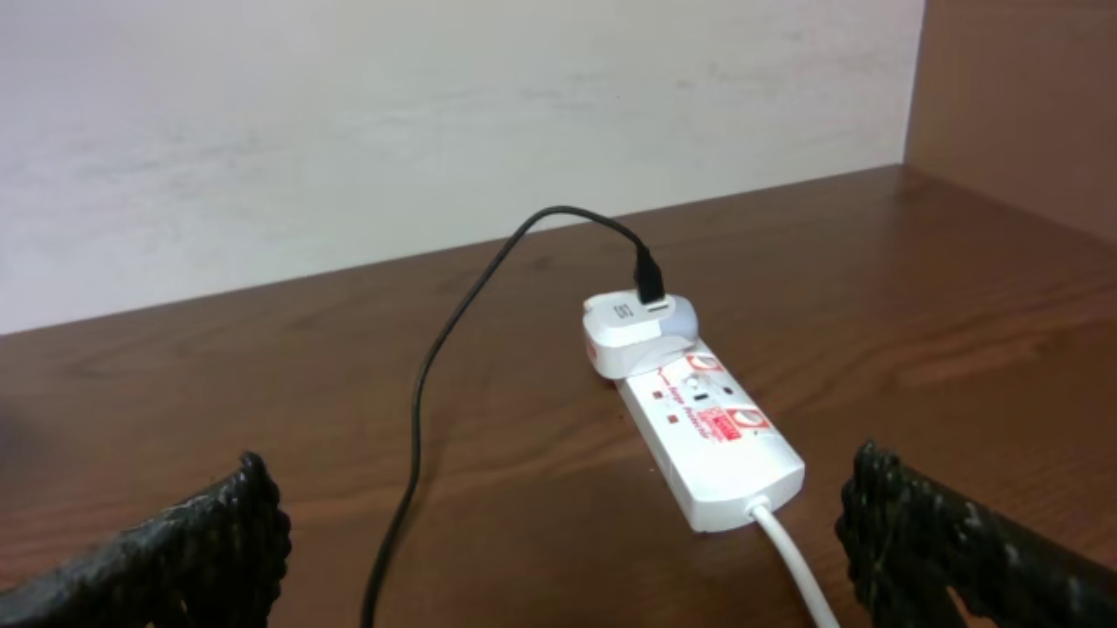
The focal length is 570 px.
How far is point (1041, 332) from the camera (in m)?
0.38
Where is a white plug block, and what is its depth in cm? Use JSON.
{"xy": [730, 464], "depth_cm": 28.1}
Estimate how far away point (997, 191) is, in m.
0.56
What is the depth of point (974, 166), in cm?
57.7
